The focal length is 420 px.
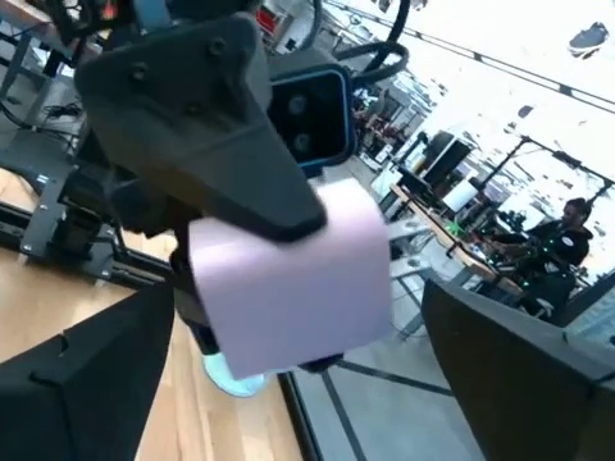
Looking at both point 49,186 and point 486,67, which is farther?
point 486,67

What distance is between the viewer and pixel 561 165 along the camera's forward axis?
407.3 centimetres

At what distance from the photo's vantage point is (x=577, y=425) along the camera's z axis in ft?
0.216

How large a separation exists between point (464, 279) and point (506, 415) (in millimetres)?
3427

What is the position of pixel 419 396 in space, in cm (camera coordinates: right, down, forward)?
(73.7, 110.4, 285.5)

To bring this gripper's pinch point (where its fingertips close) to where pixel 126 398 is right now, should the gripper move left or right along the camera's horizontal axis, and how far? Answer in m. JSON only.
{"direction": "left", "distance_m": 0.034}

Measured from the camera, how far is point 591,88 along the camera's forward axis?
4.164 metres

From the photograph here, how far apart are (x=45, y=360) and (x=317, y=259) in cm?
5.3

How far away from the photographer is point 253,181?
0.314 ft

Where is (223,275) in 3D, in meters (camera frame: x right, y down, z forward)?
(-0.018, 0.009, 0.086)

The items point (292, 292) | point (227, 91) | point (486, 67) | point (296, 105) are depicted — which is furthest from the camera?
point (486, 67)

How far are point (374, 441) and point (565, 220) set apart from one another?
2.659m

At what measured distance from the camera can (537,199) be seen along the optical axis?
4064 millimetres

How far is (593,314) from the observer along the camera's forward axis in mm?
3311

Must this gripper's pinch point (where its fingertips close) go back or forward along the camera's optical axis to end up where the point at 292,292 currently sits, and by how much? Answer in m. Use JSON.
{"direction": "back", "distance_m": 0.020}

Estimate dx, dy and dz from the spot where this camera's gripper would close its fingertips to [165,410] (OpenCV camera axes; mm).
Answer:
(-173, 203, 385)

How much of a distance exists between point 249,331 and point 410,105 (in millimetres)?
5337

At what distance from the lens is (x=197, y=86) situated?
122 mm

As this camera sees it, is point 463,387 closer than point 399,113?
Yes

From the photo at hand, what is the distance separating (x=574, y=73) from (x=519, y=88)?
0.469m

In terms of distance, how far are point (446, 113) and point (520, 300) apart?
7.699ft

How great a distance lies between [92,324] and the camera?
75 millimetres

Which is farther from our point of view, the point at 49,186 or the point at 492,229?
the point at 492,229

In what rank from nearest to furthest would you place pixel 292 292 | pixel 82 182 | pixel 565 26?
pixel 292 292 → pixel 82 182 → pixel 565 26

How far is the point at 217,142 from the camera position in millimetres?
105

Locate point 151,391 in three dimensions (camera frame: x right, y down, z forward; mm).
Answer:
(-34, 35, 89)

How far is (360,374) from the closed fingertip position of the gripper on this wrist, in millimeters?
2657
